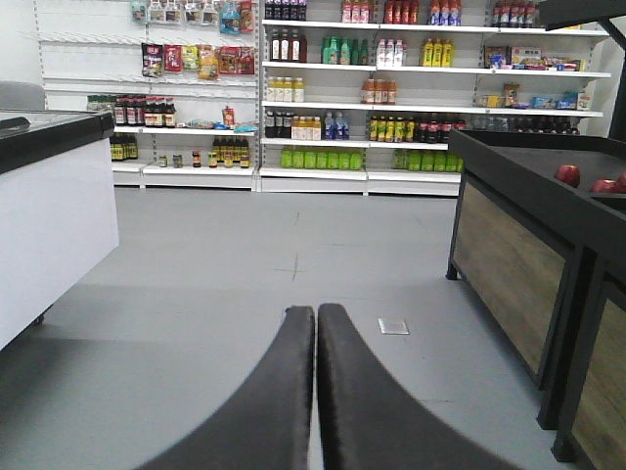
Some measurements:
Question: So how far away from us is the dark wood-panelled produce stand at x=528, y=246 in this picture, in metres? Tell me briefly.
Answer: Around 1.6 metres.

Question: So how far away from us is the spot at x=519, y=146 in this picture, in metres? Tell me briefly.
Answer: Around 2.3 metres.

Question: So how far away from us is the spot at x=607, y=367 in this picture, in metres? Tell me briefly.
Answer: Around 1.1 metres.

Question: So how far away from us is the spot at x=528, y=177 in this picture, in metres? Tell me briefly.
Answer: Around 1.4 metres.

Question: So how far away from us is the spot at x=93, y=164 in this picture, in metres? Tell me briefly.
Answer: Around 1.7 metres.

